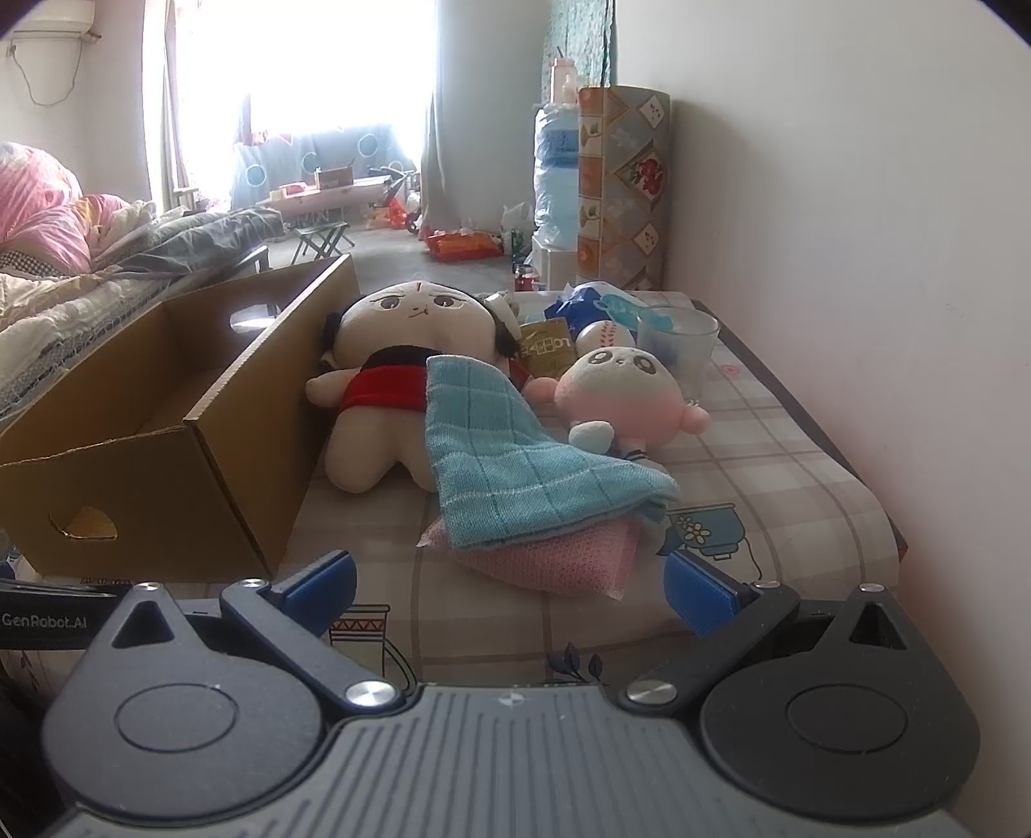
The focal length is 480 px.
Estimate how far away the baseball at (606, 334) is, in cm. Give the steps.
True size ≈ 4.9 cm
Edge pixels: (576, 340), (629, 331)
Size in the image = sqrt((629 - 576)^2 + (340 - 331)^2) = 54 px
Depth = focal length * true size / size in the image = 480 * 4.9 / 54 = 43.6 cm
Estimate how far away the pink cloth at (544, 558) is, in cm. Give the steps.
True size ≈ 9.5 cm
Edge pixels: (454, 558), (635, 558)
Size in the image = 635 - 454 = 181 px
Depth = focal length * true size / size in the image = 480 * 9.5 / 181 = 25.2 cm
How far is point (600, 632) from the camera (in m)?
0.24
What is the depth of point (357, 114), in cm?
299.5
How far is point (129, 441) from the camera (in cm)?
19.1
